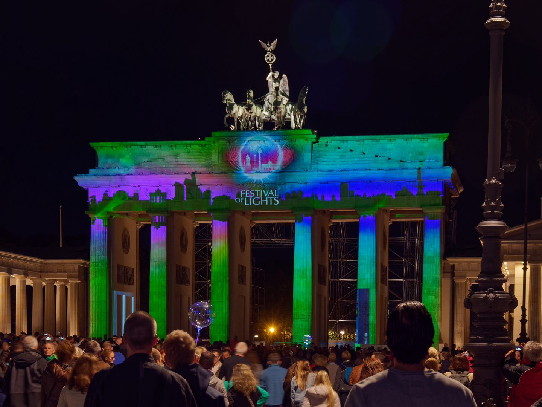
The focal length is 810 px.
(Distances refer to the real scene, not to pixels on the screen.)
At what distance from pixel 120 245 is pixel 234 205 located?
413 inches

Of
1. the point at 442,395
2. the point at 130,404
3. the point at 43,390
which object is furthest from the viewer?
the point at 43,390

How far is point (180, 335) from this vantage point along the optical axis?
10023 millimetres

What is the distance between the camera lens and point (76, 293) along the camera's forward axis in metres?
74.5

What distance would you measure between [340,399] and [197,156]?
46186 millimetres

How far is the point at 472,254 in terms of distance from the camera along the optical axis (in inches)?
2584

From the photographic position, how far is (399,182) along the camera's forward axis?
59938 millimetres

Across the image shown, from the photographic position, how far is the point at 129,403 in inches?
292

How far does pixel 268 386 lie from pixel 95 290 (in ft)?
157

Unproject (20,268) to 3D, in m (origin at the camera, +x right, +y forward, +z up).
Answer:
(-21.39, 68.81, -5.50)

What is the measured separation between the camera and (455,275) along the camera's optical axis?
66375 mm

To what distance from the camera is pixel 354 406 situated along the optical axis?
5.65m

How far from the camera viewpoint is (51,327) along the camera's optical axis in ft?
245

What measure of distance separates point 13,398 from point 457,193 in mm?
56521

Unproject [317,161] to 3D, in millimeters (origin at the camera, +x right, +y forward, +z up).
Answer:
(3575, 61562, 3173)

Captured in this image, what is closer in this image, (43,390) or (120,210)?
(43,390)

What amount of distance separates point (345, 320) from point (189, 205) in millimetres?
17679

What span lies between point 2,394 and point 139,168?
47003mm

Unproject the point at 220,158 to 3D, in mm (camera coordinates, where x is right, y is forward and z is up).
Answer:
(-3962, 63156, 3520)

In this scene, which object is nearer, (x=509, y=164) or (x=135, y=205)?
(x=509, y=164)

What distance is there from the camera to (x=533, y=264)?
2063 inches

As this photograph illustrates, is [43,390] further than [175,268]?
No

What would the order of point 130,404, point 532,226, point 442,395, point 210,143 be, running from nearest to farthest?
point 442,395 < point 130,404 < point 532,226 < point 210,143
